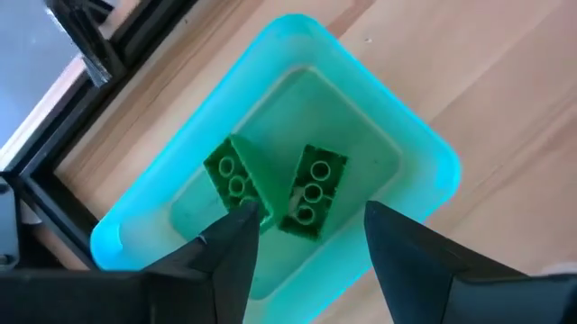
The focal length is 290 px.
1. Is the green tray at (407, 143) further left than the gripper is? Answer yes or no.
no
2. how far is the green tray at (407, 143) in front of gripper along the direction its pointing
10.1 cm
